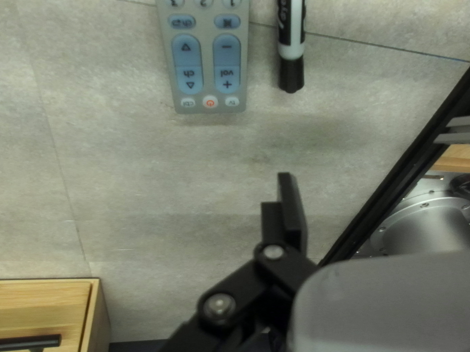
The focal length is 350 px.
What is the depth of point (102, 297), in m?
0.47
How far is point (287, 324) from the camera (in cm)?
10.9
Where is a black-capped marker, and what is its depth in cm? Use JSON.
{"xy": [291, 49], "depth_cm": 21.0}
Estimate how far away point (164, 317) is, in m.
0.57
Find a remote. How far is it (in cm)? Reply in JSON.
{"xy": [208, 71], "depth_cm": 20.9}
